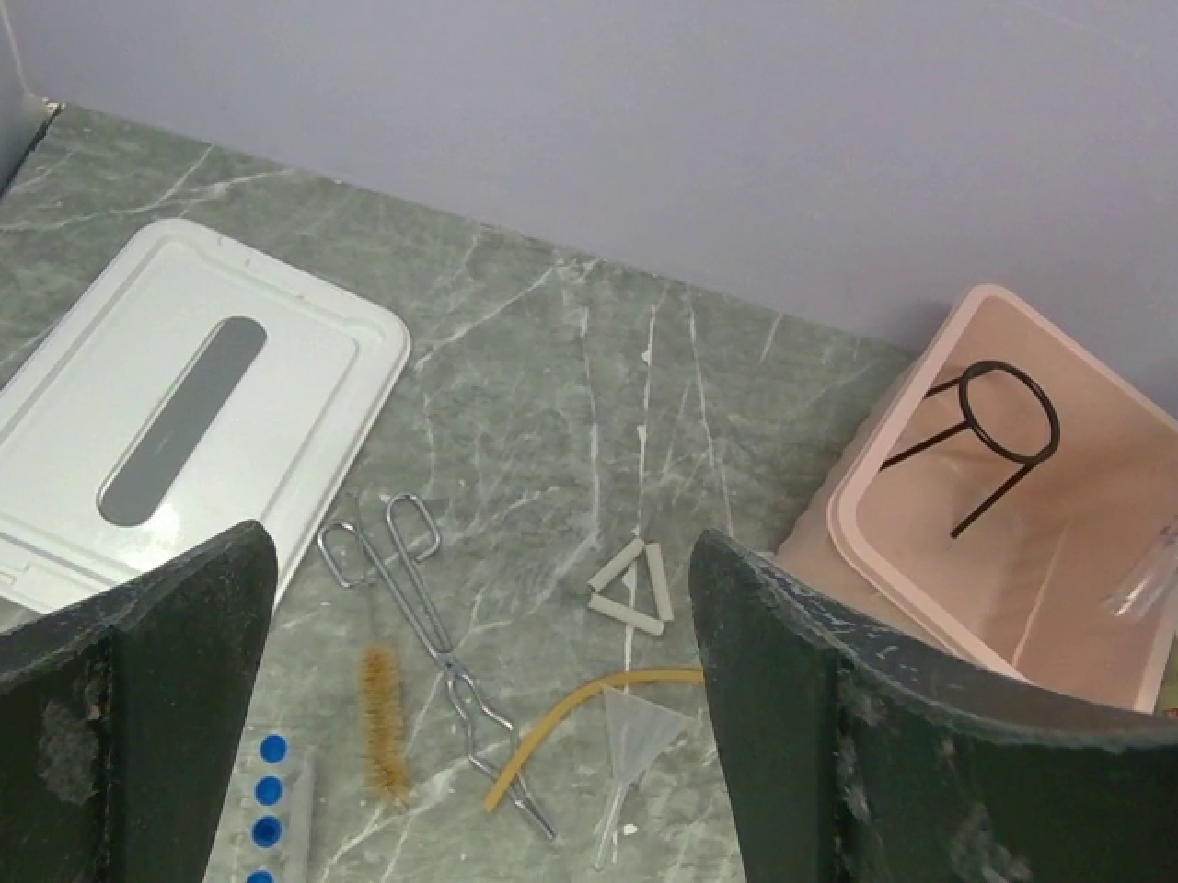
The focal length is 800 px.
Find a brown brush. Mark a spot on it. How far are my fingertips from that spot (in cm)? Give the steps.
Where the fingertips would meet: pixel (480, 540), depth: about 14.9 cm
Brown brush: pixel (376, 666), depth: about 49.1 cm
Forward = object depth - fingertip depth = 49.1 - 14.9 = 34.2 cm
Right of the fingertips: about -7.9 cm
Down from the fingertips: about 11.9 cm
Distance = sqrt(forward^2 + right^2 + down^2) = sqrt(34.2^2 + (-7.9)^2 + 11.9^2) = 37.1 cm
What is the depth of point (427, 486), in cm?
55.8
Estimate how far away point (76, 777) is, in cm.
8.1
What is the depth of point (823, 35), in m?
0.509
